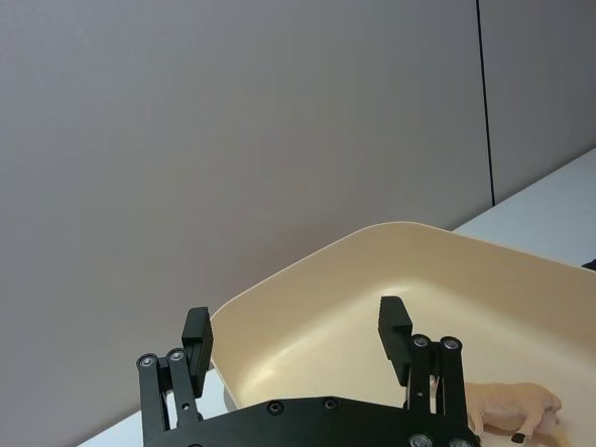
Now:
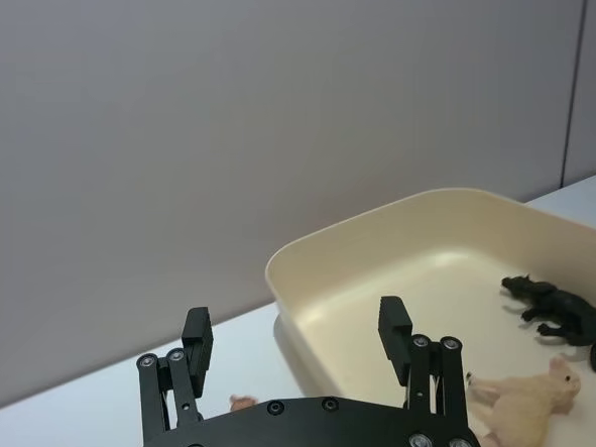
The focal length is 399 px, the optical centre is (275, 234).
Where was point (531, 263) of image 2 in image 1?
[470, 291]
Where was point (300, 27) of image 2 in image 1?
[210, 85]
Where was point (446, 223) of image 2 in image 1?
[386, 257]
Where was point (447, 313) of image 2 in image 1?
hidden
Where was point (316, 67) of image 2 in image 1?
[232, 121]
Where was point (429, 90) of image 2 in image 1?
[350, 130]
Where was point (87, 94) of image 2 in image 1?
out of view
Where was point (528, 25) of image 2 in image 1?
[434, 62]
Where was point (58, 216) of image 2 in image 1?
out of view
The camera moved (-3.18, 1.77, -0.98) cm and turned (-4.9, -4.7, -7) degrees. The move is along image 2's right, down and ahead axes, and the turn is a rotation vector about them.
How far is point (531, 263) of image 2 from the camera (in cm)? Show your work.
In image 1: (470, 291)
Lens distortion: small
With the camera's turn undone = (470, 291) rotated by (4.9, 4.7, 7) degrees = (503, 284)
Shift in x = 503 − 531 = -28 px
Pixels from centre = 503 − 275 = 228 px
Depth = (focal length × move right − pixels from centre × move ahead) / shift = (399 × (-3.18) − 228 × (-0.98)) / (-28) = (-1268.82 − (-223.44)) / (-28) = -1045.38 / (-28) = 37.3 cm
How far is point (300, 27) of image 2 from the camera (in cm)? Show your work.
In image 1: (210, 85)
Lens distortion: small
With the camera's turn undone = (210, 85) rotated by (4.9, 4.7, 7) degrees = (263, 41)
Shift in x = 263 − 300 = -37 px
Pixels from centre = 263 − 275 = -12 px
Depth = (focal length × move right − pixels from centre × move ahead) / shift = (399 × (-3.18) − (-12) × (-0.98)) / (-37) = (-1268.82 − 11.76) / (-37) = -1280.58 / (-37) = 34.6 cm
